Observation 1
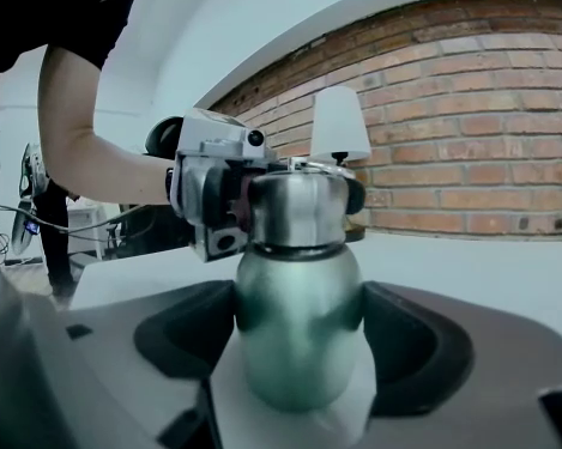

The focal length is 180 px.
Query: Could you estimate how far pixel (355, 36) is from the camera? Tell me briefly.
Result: 37.5 centimeters or so.
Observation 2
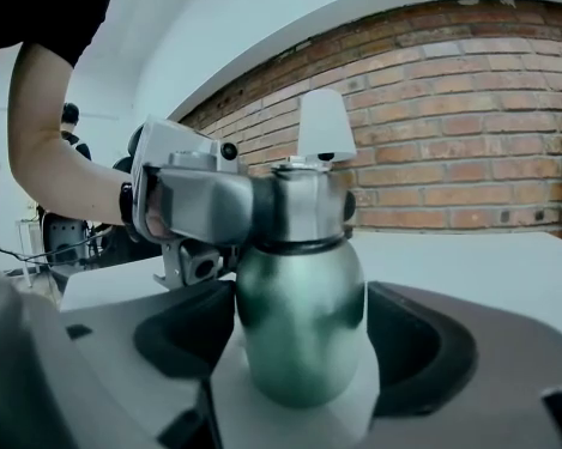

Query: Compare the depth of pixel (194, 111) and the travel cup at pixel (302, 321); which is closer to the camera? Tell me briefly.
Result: I'd say the travel cup at pixel (302, 321).
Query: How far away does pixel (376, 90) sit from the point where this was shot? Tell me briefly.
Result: It's about 39.4 centimeters away.
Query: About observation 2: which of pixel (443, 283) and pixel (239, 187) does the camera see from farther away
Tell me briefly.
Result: Pixel (443, 283) is further.
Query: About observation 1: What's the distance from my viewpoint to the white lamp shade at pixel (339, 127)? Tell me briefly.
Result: It's 35.8 centimeters away.
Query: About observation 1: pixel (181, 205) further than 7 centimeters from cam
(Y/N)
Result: Y
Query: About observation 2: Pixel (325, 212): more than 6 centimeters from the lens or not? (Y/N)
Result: Y
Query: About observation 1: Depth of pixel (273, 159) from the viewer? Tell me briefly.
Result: Roughly 18.5 centimeters.
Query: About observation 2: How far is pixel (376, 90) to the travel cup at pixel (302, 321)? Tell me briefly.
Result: 59.8 centimeters or so.
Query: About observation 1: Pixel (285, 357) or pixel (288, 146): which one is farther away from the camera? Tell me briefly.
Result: pixel (288, 146)
